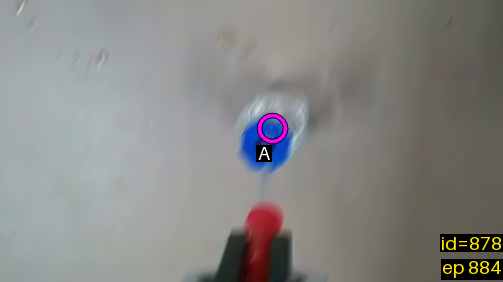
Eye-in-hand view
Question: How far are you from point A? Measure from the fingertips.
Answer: 125 mm

